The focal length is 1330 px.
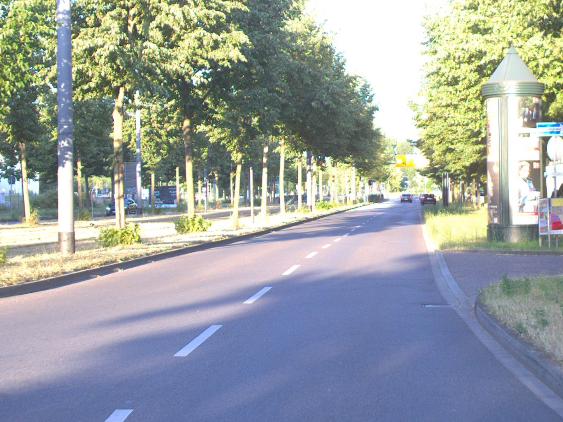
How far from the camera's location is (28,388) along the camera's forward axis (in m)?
10.1

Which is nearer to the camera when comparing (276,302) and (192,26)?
(276,302)

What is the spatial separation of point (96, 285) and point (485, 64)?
23663 mm

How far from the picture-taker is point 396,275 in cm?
2403

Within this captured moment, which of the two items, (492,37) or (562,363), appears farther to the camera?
(492,37)

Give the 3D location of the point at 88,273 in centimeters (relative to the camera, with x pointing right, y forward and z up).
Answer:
(-322, 2220, -103)

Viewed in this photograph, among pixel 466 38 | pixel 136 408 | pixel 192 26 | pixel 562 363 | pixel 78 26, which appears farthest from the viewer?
pixel 466 38

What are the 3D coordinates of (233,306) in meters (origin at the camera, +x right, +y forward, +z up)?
(-0.64, 17.61, -1.27)

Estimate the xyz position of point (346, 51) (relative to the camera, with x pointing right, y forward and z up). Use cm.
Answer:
(351, 7168, 859)

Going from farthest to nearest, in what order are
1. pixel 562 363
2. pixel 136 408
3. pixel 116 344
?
pixel 116 344, pixel 562 363, pixel 136 408

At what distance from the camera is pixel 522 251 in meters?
30.5

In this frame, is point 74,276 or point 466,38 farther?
point 466,38

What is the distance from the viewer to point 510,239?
35.7 metres

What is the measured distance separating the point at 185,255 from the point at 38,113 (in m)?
32.6

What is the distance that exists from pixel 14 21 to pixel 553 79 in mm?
19942

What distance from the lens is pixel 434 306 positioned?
18.1 meters

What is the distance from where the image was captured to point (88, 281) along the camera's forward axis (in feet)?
71.8

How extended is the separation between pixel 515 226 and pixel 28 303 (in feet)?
66.7

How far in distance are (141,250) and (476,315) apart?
41.7ft

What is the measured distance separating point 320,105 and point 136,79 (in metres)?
32.1

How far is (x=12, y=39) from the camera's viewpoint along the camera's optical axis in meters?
21.5

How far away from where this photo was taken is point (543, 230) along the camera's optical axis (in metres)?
35.6

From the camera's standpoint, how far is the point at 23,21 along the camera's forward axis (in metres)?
22.0
